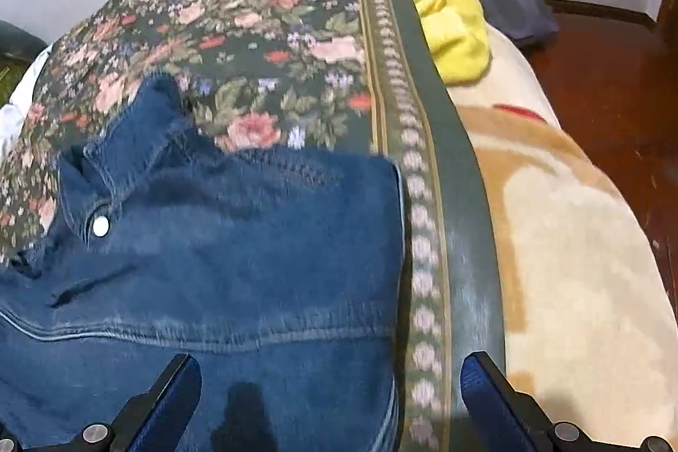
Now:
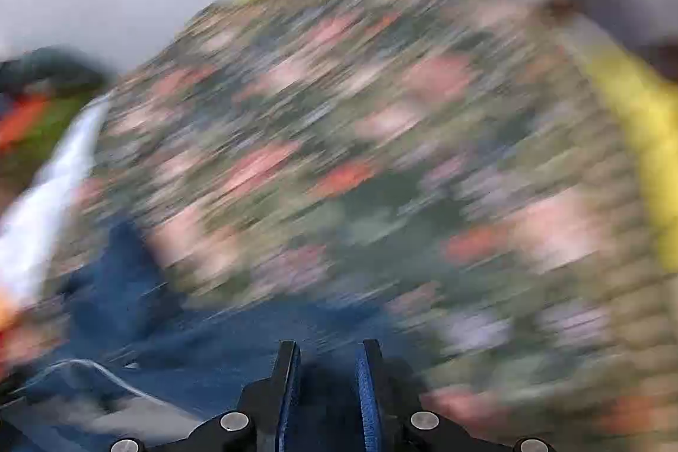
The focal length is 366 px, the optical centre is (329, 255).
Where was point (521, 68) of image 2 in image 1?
out of view
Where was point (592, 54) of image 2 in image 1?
out of view
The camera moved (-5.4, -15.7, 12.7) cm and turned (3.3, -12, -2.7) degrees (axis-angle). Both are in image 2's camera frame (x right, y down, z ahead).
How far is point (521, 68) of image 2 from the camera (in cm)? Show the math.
In image 1: out of view, so can't triangulate
Estimated depth: about 24.9 cm
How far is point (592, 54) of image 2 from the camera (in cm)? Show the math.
In image 1: out of view, so can't triangulate
Estimated depth: about 22.9 cm
